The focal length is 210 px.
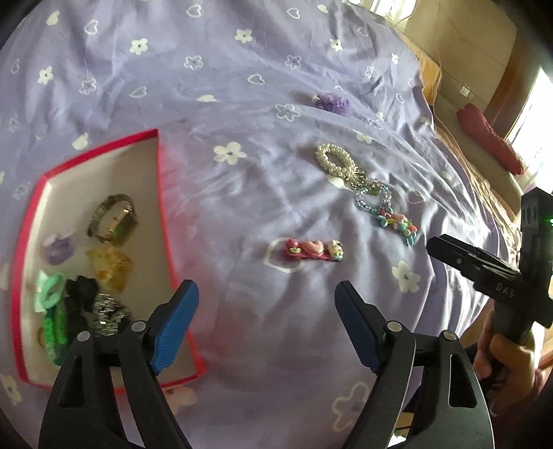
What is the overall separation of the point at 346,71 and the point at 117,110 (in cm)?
56.6

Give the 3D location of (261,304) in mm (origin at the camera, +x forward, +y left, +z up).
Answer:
(161, 4, -61)

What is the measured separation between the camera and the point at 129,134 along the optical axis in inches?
10.19

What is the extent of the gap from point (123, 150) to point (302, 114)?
291mm

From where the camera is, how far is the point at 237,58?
1.230ft

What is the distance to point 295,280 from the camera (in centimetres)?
17.7

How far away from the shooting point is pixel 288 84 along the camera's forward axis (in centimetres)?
39.7

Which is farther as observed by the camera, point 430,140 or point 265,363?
point 430,140

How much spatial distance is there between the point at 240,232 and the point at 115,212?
142 mm

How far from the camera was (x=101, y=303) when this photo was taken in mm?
121

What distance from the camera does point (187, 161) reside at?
0.243 meters

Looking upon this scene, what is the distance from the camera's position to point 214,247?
0.611ft

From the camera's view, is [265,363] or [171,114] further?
[171,114]

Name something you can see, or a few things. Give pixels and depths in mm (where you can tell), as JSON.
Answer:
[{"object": "purple flower clip", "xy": [331, 101], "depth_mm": 356}, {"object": "pastel bead bracelet", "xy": [387, 211]}, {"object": "dark red cloth", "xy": [490, 137]}, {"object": "pink heart hair clip", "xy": [312, 249], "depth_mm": 188}, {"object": "pearl scrunchie", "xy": [337, 160], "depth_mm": 286}, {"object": "red box", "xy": [158, 207]}]

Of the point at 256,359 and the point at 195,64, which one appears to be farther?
the point at 195,64

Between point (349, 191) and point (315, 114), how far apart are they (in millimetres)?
177

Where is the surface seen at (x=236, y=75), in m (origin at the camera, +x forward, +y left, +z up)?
(0.371, 0.065, 0.328)

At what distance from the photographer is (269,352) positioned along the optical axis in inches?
5.38
